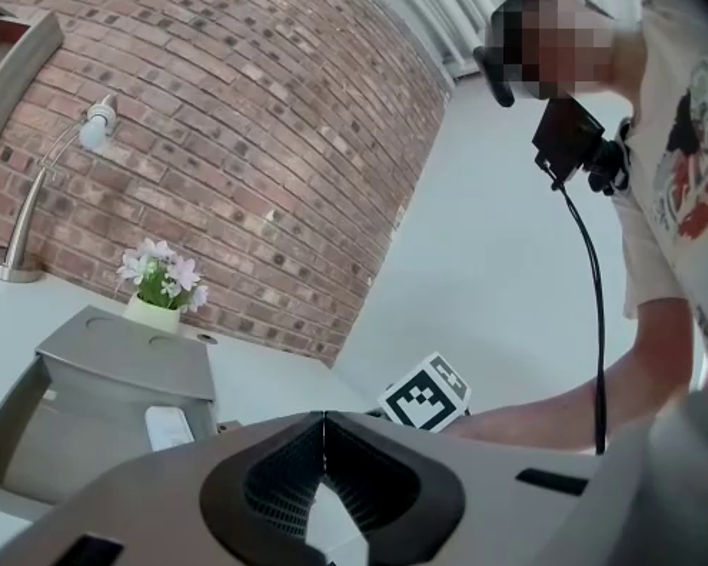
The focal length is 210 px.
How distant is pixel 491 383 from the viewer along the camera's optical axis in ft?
1.897

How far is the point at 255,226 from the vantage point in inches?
23.44

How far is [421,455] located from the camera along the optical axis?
0.060 m

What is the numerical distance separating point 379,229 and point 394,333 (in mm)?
444

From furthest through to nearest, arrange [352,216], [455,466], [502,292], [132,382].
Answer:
[352,216] > [502,292] > [132,382] > [455,466]

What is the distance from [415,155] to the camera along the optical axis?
1.005 m

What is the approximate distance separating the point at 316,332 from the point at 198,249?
0.518 m

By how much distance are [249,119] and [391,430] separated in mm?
763

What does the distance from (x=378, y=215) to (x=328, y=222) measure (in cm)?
25.7

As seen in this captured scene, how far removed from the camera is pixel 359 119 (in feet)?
2.489

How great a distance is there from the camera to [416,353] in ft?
2.470

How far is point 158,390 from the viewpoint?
177 mm

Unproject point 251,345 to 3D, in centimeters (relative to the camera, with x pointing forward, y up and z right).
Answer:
(63.0, -20.0, -33.3)

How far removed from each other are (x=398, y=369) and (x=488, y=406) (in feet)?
1.085

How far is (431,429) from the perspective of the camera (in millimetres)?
178

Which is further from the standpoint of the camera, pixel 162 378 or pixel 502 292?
pixel 502 292

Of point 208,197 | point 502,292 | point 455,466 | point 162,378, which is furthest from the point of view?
point 502,292

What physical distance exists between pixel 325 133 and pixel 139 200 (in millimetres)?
612

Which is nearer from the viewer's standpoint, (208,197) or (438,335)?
(208,197)

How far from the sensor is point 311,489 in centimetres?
7.8

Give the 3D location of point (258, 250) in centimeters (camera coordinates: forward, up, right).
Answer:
(61.5, 10.3, -28.8)

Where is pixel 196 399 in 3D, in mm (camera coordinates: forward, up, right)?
(211, -150, -203)
